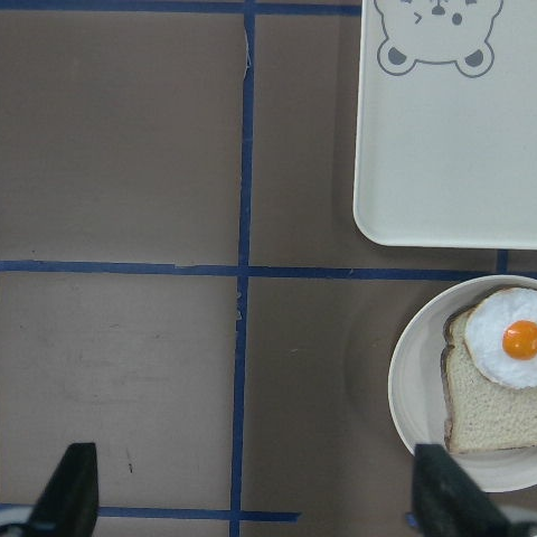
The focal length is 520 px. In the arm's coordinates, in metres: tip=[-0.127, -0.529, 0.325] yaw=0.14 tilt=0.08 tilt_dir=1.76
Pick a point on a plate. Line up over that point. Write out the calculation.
Plate: pixel (417, 407)
Spot straight below the gripper: (229, 321)
Offset right in the image ≈ 0.174 m
Offset up in the image ≈ -0.084 m
Image right, in the arm's axes = (cos(yaw), sin(yaw)) = (cos(0.14), sin(0.14)) = (0.990, 0.140)
Image up, in the arm's axes = (-sin(yaw), cos(yaw)) = (-0.140, 0.990)
Move = offset right · image right + offset up · image up = 0.174 · (0.990, 0.140) + (-0.084) · (-0.140, 0.990) = (0.184, -0.059) m
Target = tip + move = (-0.127, -0.529) + (0.184, -0.059) = (0.057, -0.588) m
Length of the move = √(0.184² + (-0.059)²) = 0.193 m
Lined up before the move (within 0.02 m)? 0.193 ≥ 0.02, so no
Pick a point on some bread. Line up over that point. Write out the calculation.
Bread: pixel (490, 414)
Spot straight below the gripper: (229, 321)
Offset right in the image ≈ 0.235 m
Offset up in the image ≈ -0.088 m
Image right, in the arm's axes = (cos(yaw), sin(yaw)) = (cos(0.14), sin(0.14)) = (0.990, 0.140)
Image up, in the arm's axes = (-sin(yaw), cos(yaw)) = (-0.140, 0.990)
Move = offset right · image right + offset up · image up = 0.235 · (0.990, 0.140) + (-0.088) · (-0.140, 0.990) = (0.245, -0.054) m
Target = tip + move = (-0.127, -0.529) + (0.245, -0.054) = (0.118, -0.583) m
Length of the move = √(0.245² + (-0.054)²) = 0.251 m
Lined up before the move (within 0.02 m)? 0.251 ≥ 0.02, so no
